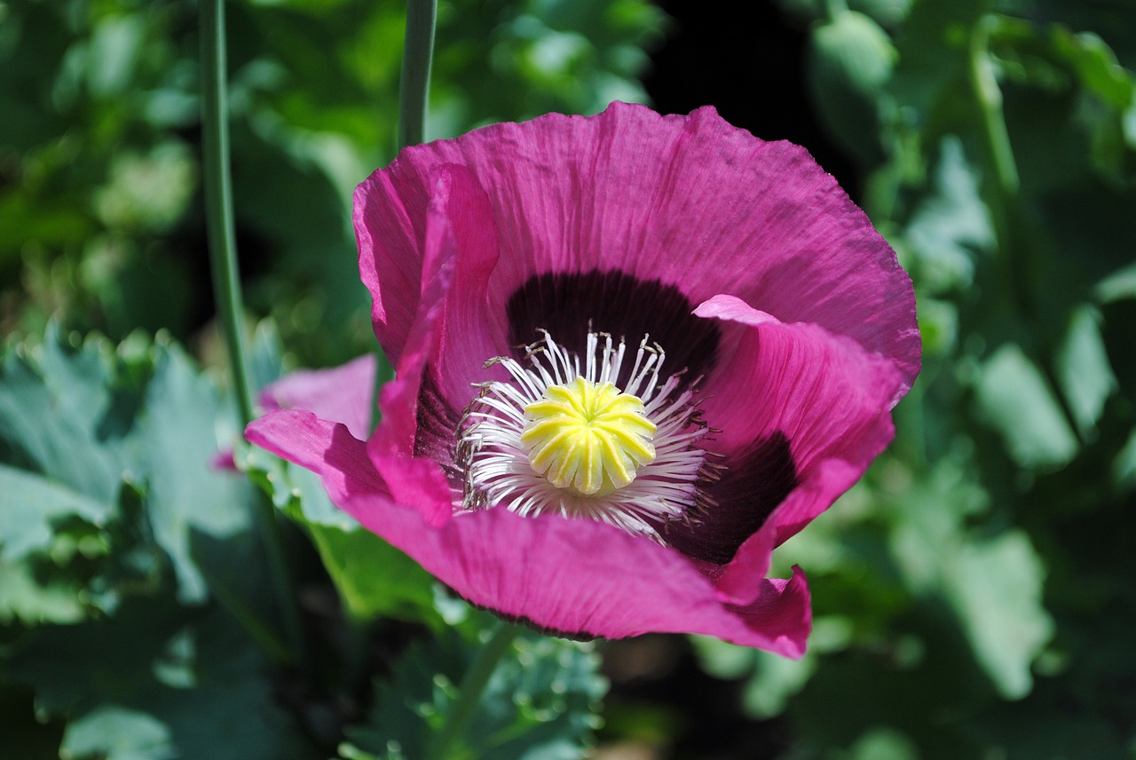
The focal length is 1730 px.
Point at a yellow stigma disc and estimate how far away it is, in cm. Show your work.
Pixel: (587, 436)
Endpoints: (525, 427), (653, 447)
Span in the image = sqrt((653 - 525)^2 + (447 - 427)^2) = 130 px
True span ≈ 2.0 cm
Depth = focal length * true span / span in the image = 1730 * 2.0 / 130 = 26.6 cm
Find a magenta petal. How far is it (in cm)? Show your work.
Pixel: (543, 556)
Endpoints: (248, 433), (802, 646)
Span in the image = sqrt((802 - 248)^2 + (646 - 433)^2) = 594 px
True span ≈ 7.5 cm
Depth = focal length * true span / span in the image = 1730 * 7.5 / 594 = 21.8 cm
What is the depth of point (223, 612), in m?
0.327
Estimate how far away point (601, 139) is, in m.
0.249
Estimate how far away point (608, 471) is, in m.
0.265
